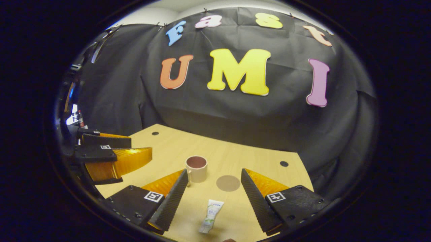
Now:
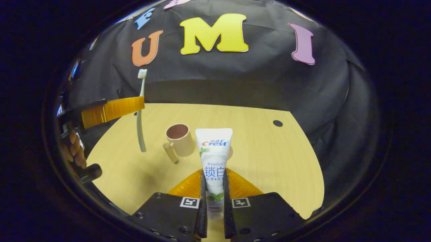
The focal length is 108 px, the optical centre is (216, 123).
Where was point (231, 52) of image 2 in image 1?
[252, 94]
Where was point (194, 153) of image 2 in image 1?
[206, 181]
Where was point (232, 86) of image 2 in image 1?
[247, 127]
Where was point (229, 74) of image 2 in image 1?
[246, 117]
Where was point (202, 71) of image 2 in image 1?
[223, 110]
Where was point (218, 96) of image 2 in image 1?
[233, 134]
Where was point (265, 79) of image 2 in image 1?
[276, 124]
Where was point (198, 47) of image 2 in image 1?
[224, 84]
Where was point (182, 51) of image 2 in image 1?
[209, 86]
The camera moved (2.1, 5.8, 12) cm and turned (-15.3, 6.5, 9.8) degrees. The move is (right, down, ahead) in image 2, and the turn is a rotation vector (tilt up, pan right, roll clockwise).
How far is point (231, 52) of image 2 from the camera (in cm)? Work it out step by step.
In image 1: (252, 94)
Lens distortion: too large to triangulate
Depth by eye ~ 45.7 cm
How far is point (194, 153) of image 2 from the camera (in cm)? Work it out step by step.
In image 1: (206, 181)
Lens distortion: too large to triangulate
Depth by eye ~ 37.4 cm
